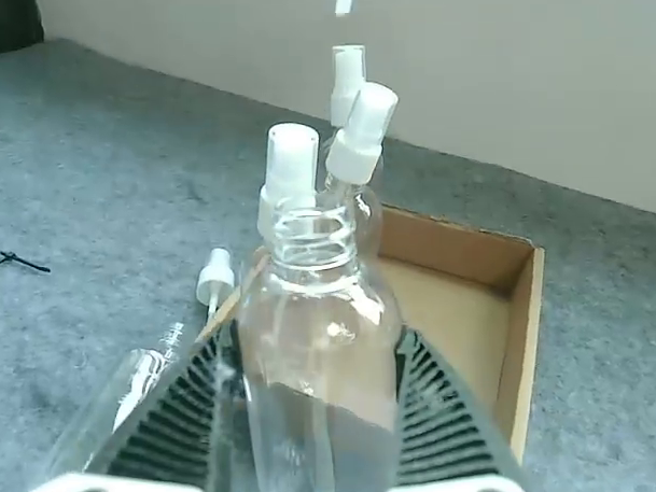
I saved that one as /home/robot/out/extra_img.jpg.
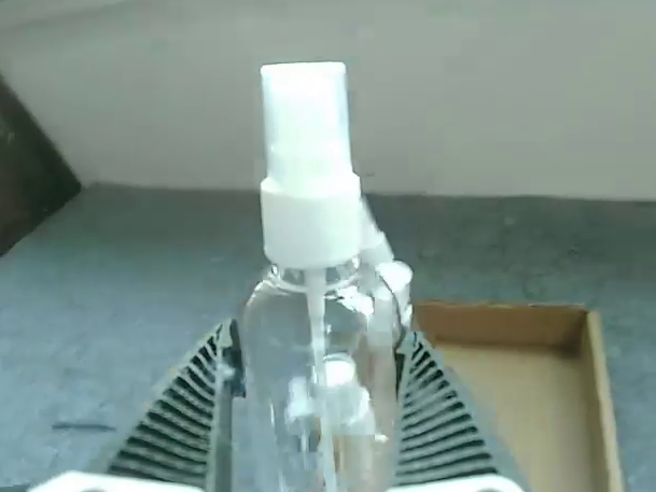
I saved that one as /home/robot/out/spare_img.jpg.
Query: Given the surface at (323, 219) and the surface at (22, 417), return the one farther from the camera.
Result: the surface at (22, 417)
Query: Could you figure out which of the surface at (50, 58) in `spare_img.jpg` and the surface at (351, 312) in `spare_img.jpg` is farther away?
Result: the surface at (50, 58) in `spare_img.jpg`
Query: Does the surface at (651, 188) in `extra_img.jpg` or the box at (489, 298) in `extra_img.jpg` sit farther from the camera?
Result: the surface at (651, 188) in `extra_img.jpg`
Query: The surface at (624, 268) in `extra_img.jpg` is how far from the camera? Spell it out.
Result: thirty-five centimetres
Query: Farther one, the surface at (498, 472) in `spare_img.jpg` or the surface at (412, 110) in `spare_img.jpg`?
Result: the surface at (412, 110) in `spare_img.jpg`
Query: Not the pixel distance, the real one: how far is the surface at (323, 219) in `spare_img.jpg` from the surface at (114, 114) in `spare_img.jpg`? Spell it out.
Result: fifty-nine centimetres
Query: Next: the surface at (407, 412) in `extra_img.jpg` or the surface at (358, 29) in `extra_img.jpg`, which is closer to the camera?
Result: the surface at (407, 412) in `extra_img.jpg`
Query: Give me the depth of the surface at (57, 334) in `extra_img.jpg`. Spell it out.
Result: twenty-eight centimetres
